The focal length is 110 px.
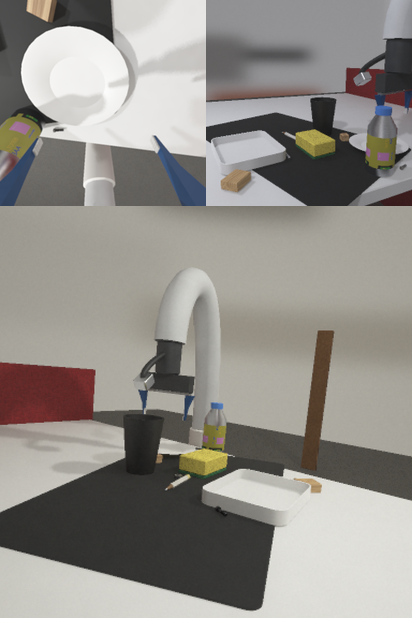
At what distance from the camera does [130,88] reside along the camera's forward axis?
0.579 feet

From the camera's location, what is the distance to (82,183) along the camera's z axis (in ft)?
5.568

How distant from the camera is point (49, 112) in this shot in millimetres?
172

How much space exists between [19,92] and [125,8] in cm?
17.8

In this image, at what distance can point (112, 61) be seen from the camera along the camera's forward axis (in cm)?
13.8

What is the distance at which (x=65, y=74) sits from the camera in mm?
150

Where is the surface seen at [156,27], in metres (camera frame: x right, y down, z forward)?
(0.062, -0.089, 0.134)

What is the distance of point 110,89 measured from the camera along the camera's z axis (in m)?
0.163

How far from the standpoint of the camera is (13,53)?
13.5 cm

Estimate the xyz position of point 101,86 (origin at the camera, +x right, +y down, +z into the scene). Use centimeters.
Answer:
(-0.3, -2.4, 16.4)

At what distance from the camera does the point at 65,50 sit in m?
0.129

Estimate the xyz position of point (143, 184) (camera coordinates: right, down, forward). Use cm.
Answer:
(62.5, 128.2, 181.5)

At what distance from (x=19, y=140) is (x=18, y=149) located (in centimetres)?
1.1

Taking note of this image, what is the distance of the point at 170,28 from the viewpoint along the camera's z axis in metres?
0.136
